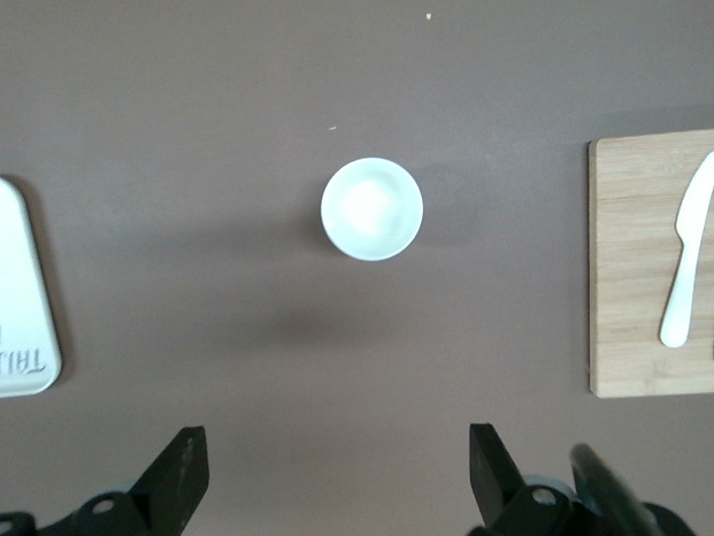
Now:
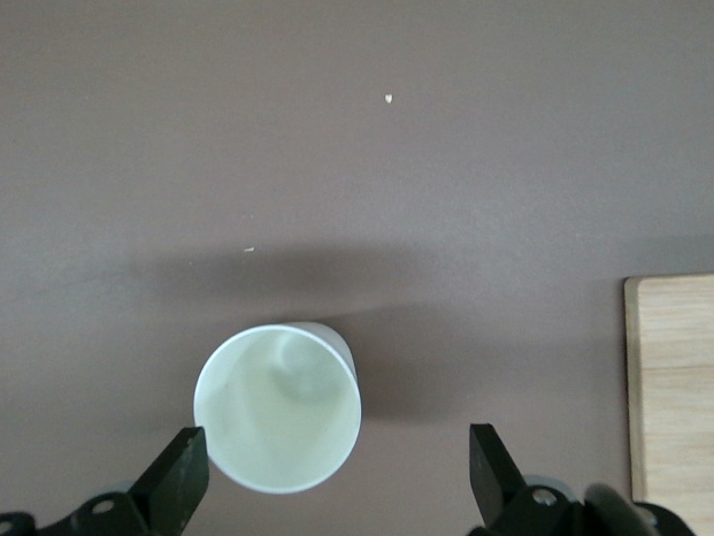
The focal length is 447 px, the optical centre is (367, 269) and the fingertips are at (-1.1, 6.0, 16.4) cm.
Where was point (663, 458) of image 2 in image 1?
[608, 258]
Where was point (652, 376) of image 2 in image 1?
[603, 204]
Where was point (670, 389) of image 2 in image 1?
[615, 212]
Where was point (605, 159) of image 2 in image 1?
[579, 57]
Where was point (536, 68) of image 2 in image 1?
out of view
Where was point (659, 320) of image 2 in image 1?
[609, 166]
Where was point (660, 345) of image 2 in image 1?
[610, 183]
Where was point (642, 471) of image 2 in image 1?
[595, 265]
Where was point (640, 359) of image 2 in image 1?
[597, 193]
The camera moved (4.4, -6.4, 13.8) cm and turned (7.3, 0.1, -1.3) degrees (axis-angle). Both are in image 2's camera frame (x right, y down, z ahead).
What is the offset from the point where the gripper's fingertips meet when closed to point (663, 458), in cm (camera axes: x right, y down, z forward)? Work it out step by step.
Match in image 1: (608, 258)
Lens distortion: small
With the camera's turn undone = (608, 258) rotated by (-7.3, -0.1, 1.3) degrees = (608, 321)
Parallax in y = 321 - 458 = -137 px
Pixels from centre = 321 - 269 = 52 px
Depth = (focal length * move down - pixels from centre * move ahead) / parallax = (447 * (-6.4) - 52 * 13.8) / (-137) = (-2860.8 - 717.6) / (-137) = -3578.4 / (-137) = 26.1 cm
Right of the camera: about 17.6 cm
Down from the camera: about 11.2 cm
From the fingertips = (right, down, depth) - fingertips = (17.6, 11.2, 26.1) - (-1.1, 6.0, 16.4) = (18.7, 5.2, 9.7) cm
Between the fingers? no
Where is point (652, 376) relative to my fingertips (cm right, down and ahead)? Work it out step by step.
Match in image 1: (603, 204)
Lens distortion: small
With the camera's turn undone = (603, 204) rotated by (-7.3, -0.1, 1.3) degrees = (601, 267)
Parallax in y = 267 - 376 = -109 px
Pixels from centre = 267 - 269 = -2 px
Depth = (focal length * move down - pixels from centre * move ahead) / parallax = (447 * (-6.4) - (-2) * 13.8) / (-109) = (-2860.8 - (-27.6)) / (-109) = -2833.2 / (-109) = 26.0 cm
Right of the camera: about 16.8 cm
Down from the camera: about 6.3 cm
From the fingertips = (right, down, depth) - fingertips = (16.8, 6.3, 26.0) - (-1.1, 6.0, 16.4) = (17.9, 0.3, 9.6) cm
Between the fingers? no
